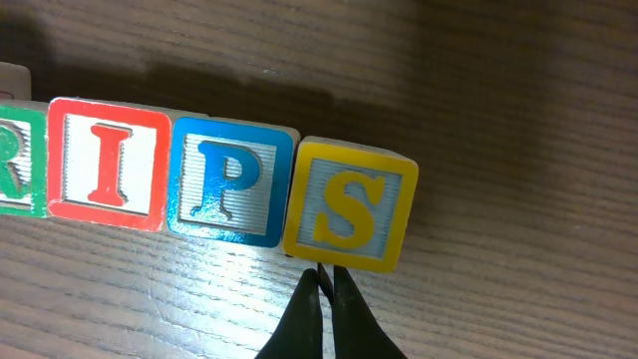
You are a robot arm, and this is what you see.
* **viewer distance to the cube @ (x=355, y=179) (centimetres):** 7.8
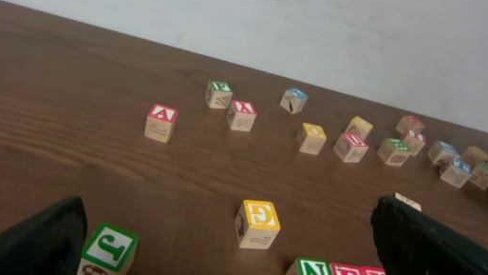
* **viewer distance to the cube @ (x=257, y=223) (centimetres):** 27.1
